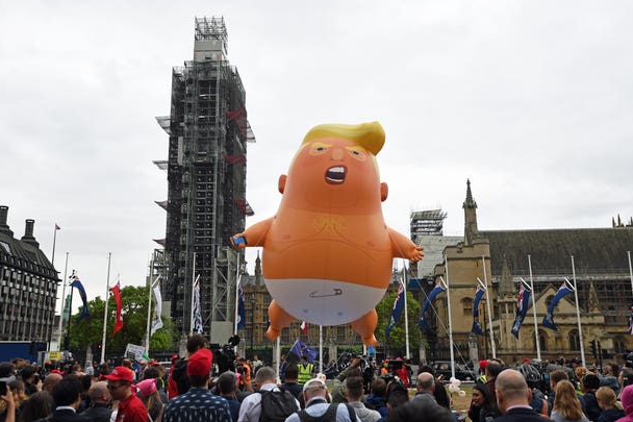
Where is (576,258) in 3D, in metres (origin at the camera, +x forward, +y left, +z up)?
(71.22, -33.75, -6.22)

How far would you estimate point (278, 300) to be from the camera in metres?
13.8

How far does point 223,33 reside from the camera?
78.7m

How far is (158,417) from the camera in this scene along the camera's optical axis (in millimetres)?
6682

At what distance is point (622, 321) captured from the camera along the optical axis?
213ft

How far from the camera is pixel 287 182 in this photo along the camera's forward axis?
13.8 metres

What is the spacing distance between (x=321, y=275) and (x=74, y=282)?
73.8 ft

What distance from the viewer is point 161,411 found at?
22.4 feet

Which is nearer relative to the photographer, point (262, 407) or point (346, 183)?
point (262, 407)

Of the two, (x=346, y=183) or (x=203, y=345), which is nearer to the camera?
(x=203, y=345)

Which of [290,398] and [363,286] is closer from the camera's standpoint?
[290,398]

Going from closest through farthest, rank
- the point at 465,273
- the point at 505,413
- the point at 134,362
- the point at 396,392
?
the point at 505,413 < the point at 396,392 < the point at 134,362 < the point at 465,273

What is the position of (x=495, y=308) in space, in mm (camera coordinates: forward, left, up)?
(66703, -21698, -11893)

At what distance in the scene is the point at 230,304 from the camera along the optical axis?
2633 inches

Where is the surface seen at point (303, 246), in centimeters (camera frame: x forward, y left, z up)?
(1270, 30, -82)

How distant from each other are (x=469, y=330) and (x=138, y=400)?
209 feet

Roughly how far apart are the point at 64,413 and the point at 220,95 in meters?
68.9

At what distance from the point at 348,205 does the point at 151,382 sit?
22.6ft

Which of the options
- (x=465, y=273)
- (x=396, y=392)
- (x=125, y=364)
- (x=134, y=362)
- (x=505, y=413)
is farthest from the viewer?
(x=465, y=273)

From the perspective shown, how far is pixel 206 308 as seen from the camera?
6591cm

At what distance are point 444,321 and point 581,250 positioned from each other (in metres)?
20.5

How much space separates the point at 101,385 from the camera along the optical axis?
6.55 m

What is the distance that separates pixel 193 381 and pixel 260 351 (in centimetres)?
7138
